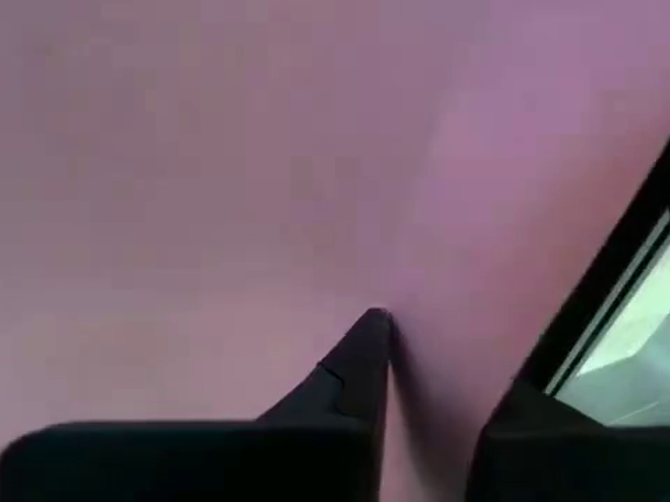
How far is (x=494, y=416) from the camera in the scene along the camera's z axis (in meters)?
0.059

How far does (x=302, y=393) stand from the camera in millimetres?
65

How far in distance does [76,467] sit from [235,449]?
0.041ft

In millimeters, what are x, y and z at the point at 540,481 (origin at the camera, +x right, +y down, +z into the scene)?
(21, 24, 45)

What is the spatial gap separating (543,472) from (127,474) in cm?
3.9

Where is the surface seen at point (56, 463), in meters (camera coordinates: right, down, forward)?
(-0.021, 0.016, 0.035)

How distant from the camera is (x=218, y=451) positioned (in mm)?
34

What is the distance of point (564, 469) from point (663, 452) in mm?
10

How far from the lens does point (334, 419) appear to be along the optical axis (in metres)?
0.058

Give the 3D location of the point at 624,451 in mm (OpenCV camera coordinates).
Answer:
(22, 16, 34)

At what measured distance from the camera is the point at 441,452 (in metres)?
0.079

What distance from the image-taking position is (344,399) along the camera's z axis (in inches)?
2.48

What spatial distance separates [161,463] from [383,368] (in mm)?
44

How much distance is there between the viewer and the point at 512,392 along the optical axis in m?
0.064

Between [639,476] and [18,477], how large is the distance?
0.159 feet

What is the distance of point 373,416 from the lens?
0.197 feet

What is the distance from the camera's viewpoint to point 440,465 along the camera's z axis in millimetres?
80
